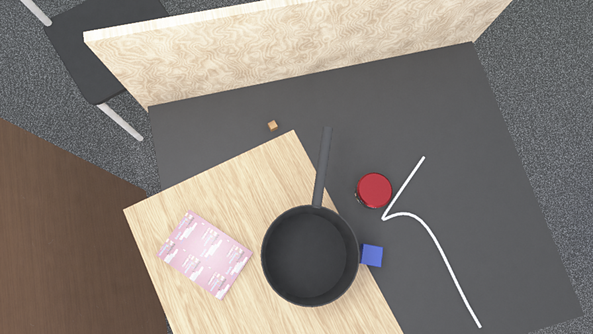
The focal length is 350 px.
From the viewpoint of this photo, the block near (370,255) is 79.9 cm away.
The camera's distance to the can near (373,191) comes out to 83.1 cm.
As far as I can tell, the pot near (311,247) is 82.1 cm from the camera.
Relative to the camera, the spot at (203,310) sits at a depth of 77.9 cm.
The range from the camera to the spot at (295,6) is 66.8 cm.
